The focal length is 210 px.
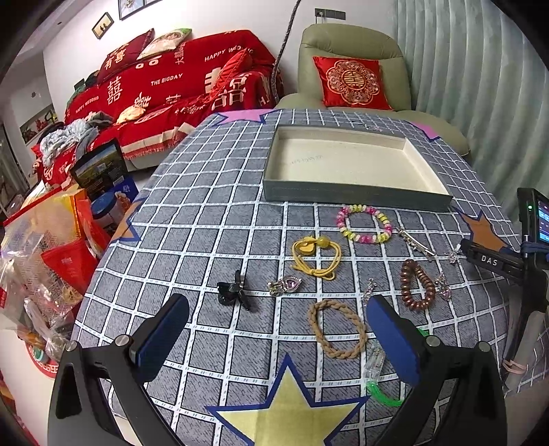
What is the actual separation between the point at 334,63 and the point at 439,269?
126.0cm

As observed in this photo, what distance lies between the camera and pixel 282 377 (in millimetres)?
150

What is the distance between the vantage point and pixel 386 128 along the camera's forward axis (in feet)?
1.588

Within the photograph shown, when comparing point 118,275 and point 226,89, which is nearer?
point 118,275

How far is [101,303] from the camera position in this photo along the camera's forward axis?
0.186m

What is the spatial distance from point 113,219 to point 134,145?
0.959 metres

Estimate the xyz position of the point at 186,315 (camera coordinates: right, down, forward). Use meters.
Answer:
(-0.047, 0.042, 0.098)

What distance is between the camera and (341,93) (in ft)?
3.069

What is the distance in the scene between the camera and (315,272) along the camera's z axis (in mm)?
211

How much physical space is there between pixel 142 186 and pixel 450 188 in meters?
1.623

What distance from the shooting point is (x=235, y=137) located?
449 millimetres

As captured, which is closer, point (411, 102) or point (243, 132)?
point (243, 132)

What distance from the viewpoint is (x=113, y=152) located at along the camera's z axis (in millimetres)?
476

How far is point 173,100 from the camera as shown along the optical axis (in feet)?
4.257

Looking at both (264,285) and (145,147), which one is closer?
(264,285)

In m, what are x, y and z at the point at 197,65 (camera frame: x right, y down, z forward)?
(-0.617, -1.317, 1.173)

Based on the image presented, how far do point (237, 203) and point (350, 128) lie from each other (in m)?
0.294
